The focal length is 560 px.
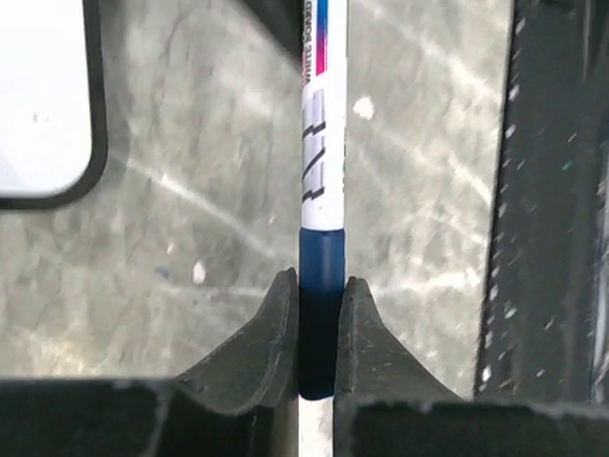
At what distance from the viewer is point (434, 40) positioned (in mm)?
271

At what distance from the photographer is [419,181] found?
0.262m

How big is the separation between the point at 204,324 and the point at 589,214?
20.0 cm

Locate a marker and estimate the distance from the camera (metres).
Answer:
[323, 94], 0.123 metres

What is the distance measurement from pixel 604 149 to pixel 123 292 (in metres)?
0.247

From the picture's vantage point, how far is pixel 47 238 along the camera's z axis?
22.6 centimetres

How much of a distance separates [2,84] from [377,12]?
0.542 ft

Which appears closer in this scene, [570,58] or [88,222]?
[88,222]

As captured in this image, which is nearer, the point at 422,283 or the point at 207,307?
the point at 207,307

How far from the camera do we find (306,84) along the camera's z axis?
0.409 feet

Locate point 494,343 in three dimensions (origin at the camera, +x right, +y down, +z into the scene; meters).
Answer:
(0.092, 0.055, 0.261)

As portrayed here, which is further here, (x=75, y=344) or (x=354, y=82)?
(x=354, y=82)

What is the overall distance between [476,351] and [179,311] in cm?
13.8

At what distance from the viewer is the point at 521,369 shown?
26.2 cm

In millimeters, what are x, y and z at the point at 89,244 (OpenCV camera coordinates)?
(-85, 6, 229)

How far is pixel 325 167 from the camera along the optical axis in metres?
0.126

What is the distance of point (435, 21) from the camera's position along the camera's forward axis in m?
0.272

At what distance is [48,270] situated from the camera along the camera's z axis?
8.87 inches
